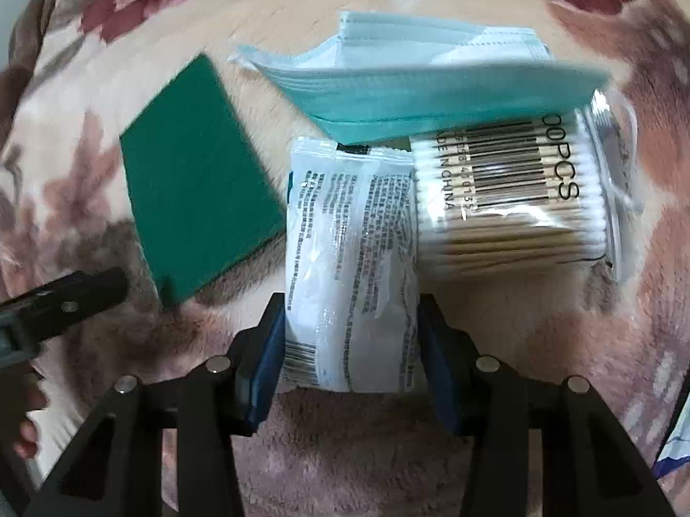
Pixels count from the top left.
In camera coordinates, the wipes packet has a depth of 4.1 inches.
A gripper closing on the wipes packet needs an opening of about 1.7 inches.
